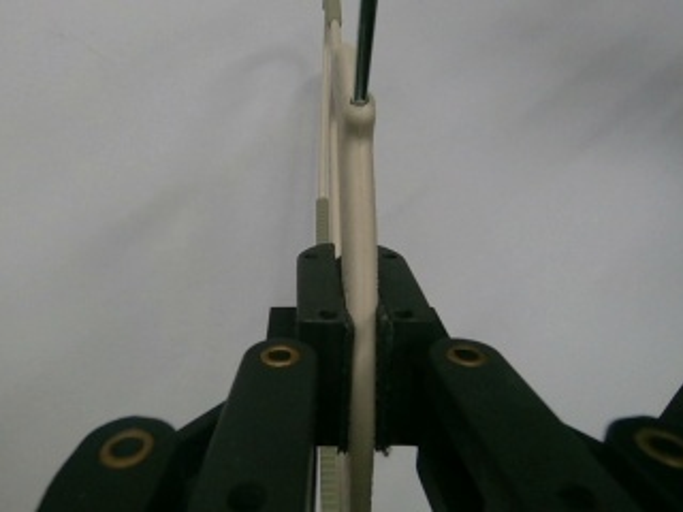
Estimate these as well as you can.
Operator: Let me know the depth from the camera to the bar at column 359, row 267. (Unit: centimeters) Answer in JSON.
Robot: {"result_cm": 8.6}
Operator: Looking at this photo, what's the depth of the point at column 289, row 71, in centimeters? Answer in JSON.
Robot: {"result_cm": 29.8}
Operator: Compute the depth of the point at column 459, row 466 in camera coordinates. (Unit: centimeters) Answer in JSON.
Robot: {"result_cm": 6.6}
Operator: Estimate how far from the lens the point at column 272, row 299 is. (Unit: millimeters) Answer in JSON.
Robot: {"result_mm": 216}
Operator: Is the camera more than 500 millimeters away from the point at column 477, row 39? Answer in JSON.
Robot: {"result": false}
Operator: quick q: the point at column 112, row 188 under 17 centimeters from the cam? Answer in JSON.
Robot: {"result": false}
